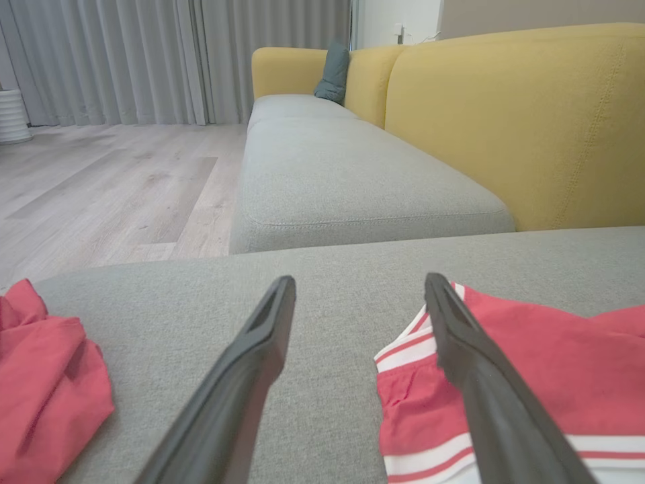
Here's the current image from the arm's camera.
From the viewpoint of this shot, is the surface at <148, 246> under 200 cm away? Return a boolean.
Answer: True
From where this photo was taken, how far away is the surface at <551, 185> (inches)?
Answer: 23.7 in.
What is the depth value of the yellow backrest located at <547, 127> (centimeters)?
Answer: 59.8 cm.
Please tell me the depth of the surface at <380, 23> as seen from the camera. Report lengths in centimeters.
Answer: 244.1 cm.
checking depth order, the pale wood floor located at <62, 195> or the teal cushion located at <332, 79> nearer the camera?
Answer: The pale wood floor.
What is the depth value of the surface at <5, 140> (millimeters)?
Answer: 2563 mm.
